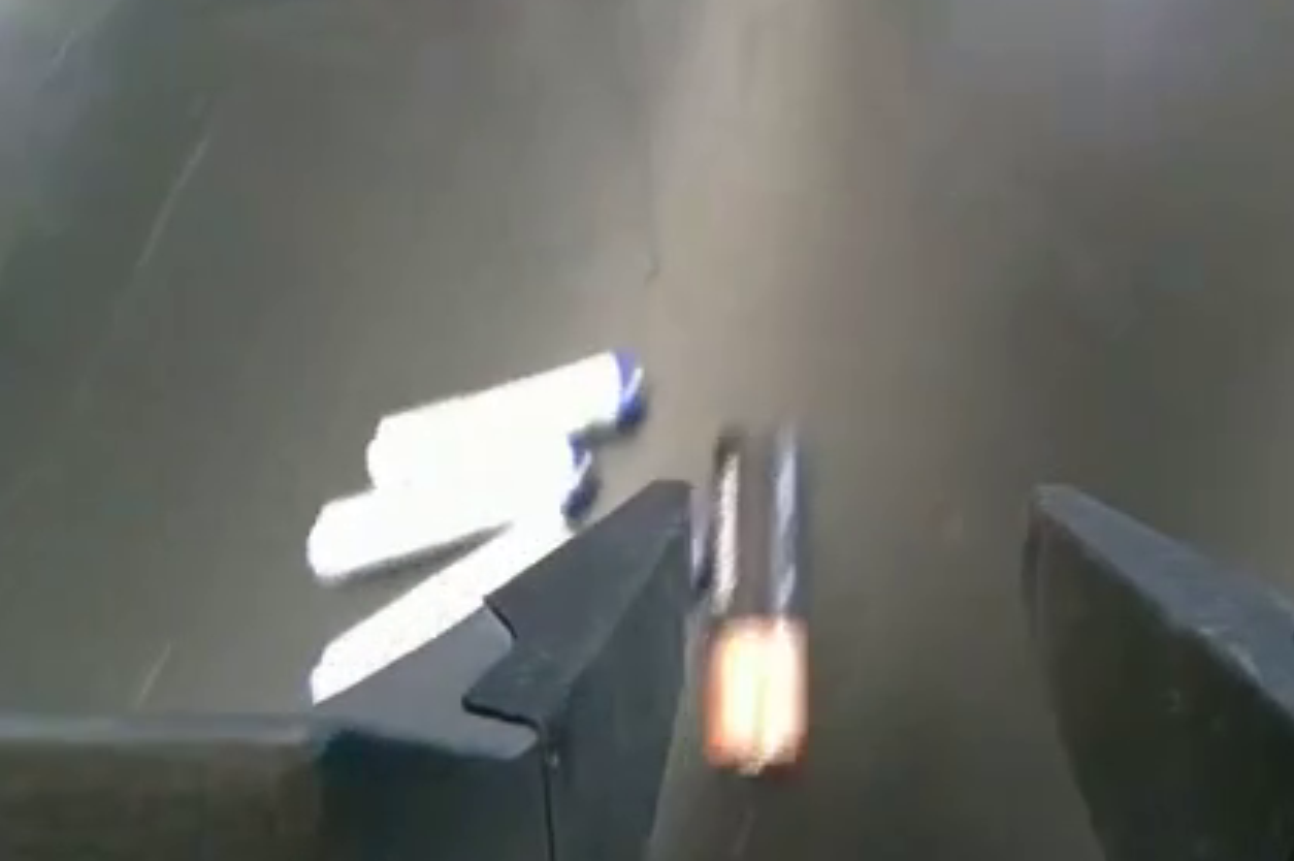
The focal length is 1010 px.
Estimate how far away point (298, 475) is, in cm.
16.5
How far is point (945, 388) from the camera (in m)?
0.170
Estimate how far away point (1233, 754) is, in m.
0.066
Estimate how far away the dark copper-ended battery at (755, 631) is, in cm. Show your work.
True size ~ 5.2 cm
Edges: (755, 432), (755, 772)
Size in the image = 772 - 432 = 340 px
Distance from the camera = focal length * true size / size in the image = 1010 * 5.2 / 340 = 15.4 cm
